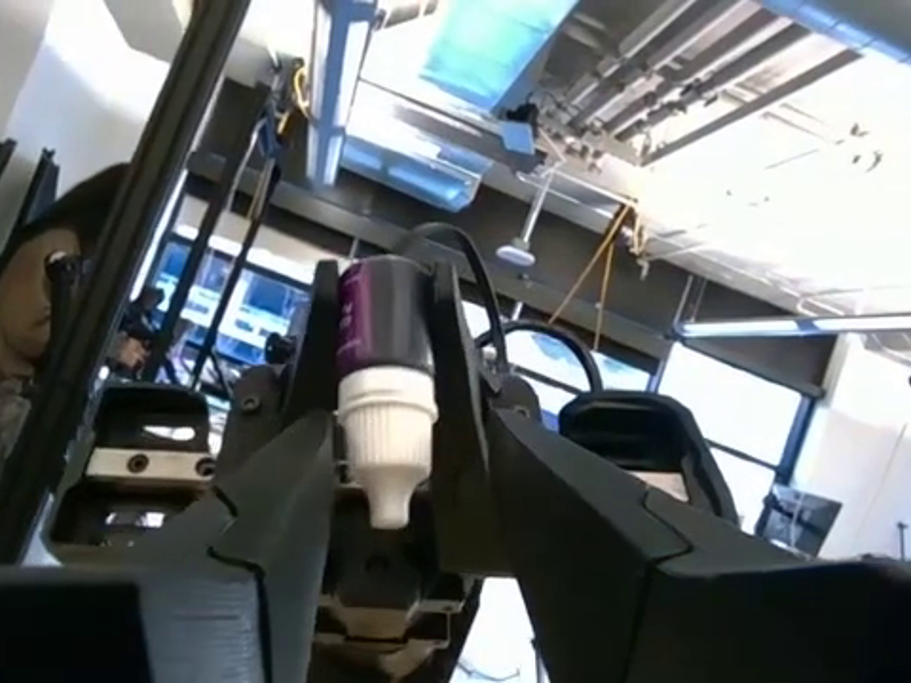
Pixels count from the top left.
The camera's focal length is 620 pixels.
The white cap — depth?
~11 cm
Planning a pinch grasp: is the white cap narrower than the 3 cm finger gap? True or false?
true
